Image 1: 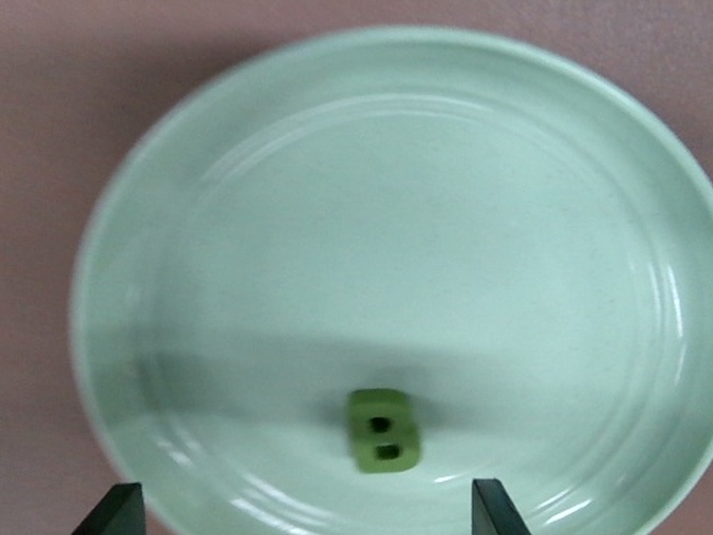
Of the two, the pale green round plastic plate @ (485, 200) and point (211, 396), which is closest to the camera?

pale green round plastic plate @ (485, 200)

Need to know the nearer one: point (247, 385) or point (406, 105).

point (406, 105)

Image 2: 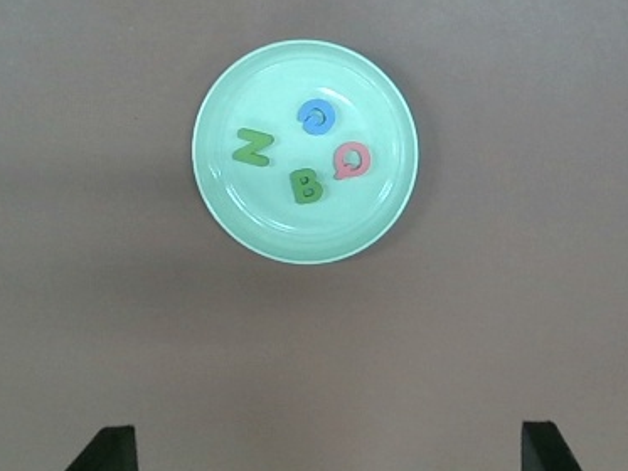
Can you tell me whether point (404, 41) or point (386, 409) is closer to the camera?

point (404, 41)

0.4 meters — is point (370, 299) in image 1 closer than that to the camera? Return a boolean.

true

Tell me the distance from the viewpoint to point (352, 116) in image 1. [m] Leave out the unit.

0.160

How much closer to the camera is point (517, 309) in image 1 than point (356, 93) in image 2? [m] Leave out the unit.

0.396

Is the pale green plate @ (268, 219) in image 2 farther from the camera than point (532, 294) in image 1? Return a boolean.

true

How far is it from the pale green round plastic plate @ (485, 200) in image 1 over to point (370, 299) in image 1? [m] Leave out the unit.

0.047

